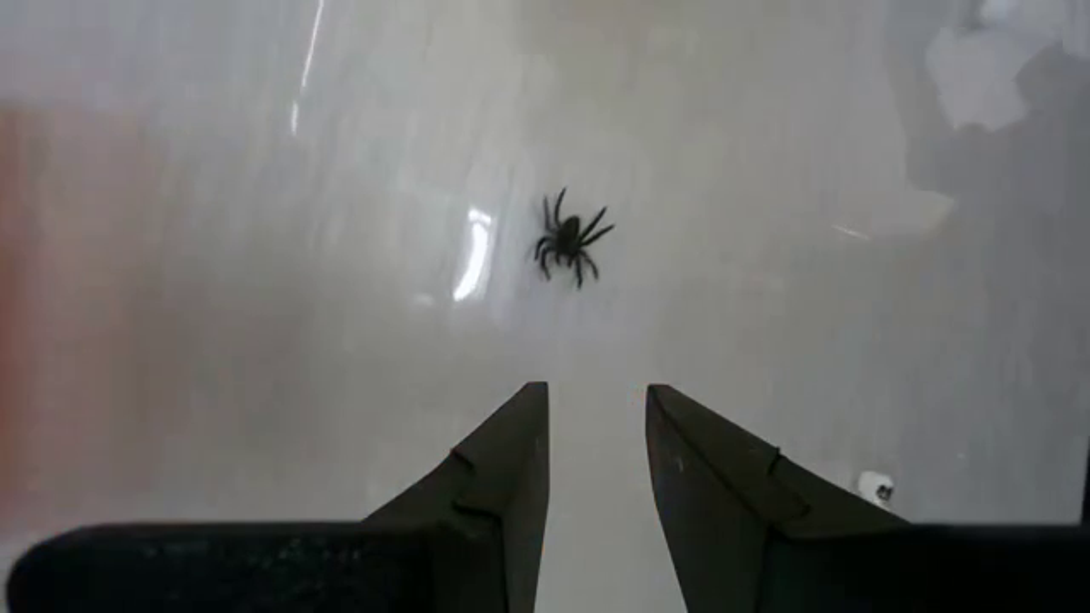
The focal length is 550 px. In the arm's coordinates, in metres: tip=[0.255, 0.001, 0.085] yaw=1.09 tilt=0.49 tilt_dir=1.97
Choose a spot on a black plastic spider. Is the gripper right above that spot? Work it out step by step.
Black plastic spider: at (566, 244)
Spot straight below the gripper: (496, 372)
Gap right in the image ≈ 0.026 m
Gap up in the image ≈ 0.046 m
Image right, in the arm's axes = (cos(yaw), sin(yaw)) = (cos(1.09), sin(1.09)) = (0.462, 0.887)
Image up, in the arm's axes = (-sin(yaw), cos(yaw)) = (-0.887, 0.462)
Move = gap right × image right + gap up × image up = 0.026 × (0.462, 0.887) + 0.046 × (-0.887, 0.462) = (-0.029, 0.044) m
Goal = tip + move = (0.255, 0.001) + (-0.029, 0.044) = (0.226, 0.045) m
Length of the move = √((-0.029)² + 0.044²) = 0.053 m
Lined up (within 0.02 m)? 0.053 ≥ 0.02, so no
